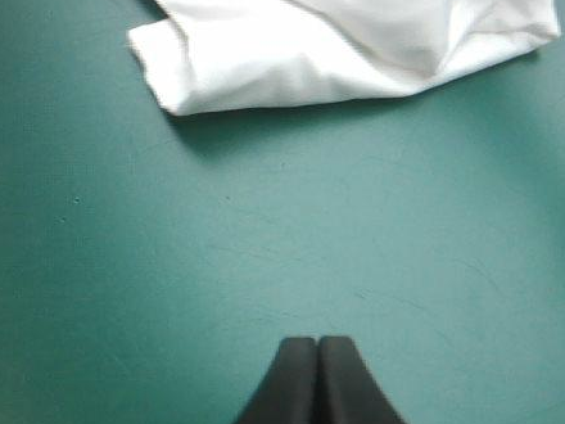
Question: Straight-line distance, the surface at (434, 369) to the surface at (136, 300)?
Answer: About 0.175 m, straight-line.

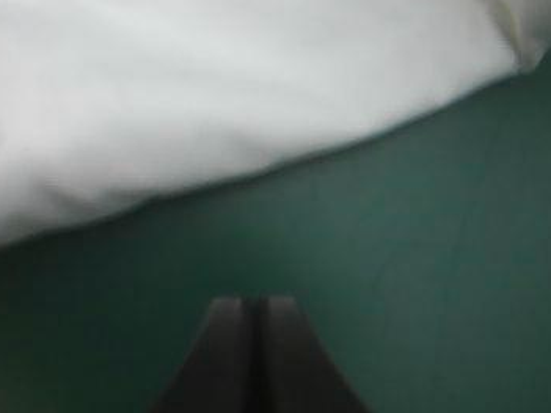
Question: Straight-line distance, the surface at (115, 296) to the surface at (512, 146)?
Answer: About 0.176 m, straight-line.

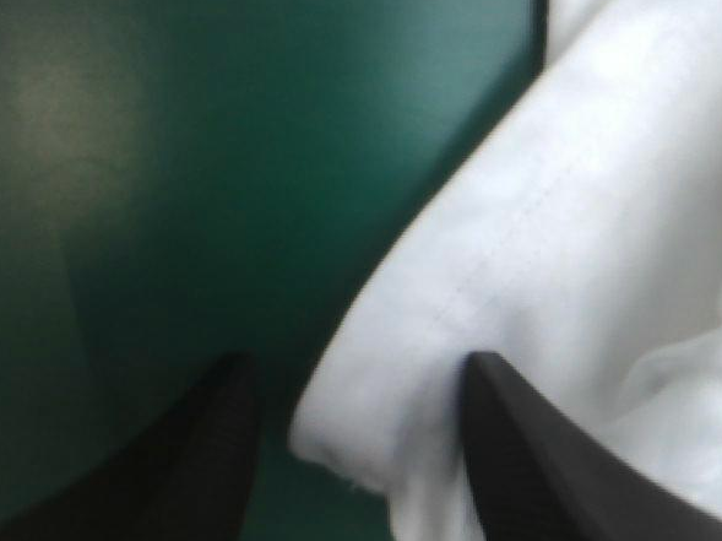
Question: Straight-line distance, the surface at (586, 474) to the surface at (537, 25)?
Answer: About 0.071 m, straight-line.

